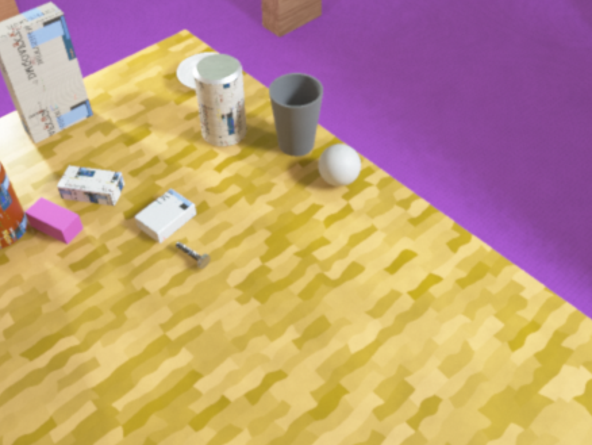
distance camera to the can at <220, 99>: 35.8 inches.
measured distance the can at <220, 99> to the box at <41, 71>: 10.0 inches.
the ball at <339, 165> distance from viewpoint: 34.9 inches.
